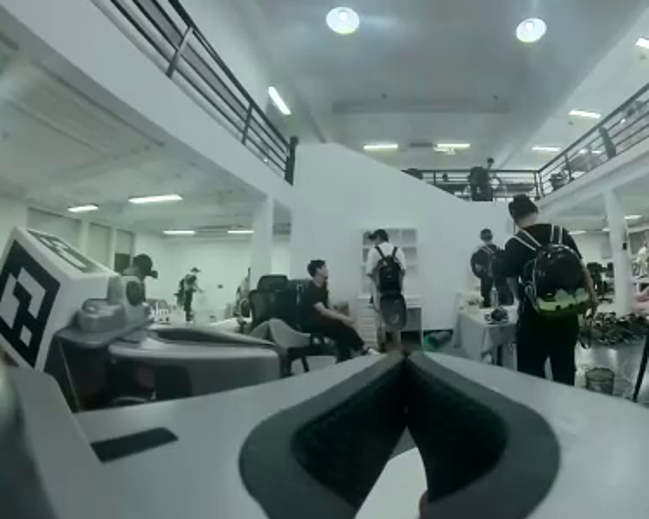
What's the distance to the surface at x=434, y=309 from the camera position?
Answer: Approx. 4.55 meters.
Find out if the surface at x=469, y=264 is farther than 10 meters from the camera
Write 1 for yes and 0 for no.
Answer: 0
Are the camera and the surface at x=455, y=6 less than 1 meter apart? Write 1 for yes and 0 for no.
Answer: 0
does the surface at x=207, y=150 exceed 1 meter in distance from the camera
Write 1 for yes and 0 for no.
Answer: 1
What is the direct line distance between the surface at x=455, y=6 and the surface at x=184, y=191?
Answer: Approx. 6.47 meters.
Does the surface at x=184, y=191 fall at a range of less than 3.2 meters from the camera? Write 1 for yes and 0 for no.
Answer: 0
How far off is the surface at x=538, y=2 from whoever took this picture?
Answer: Approx. 2.38 meters.
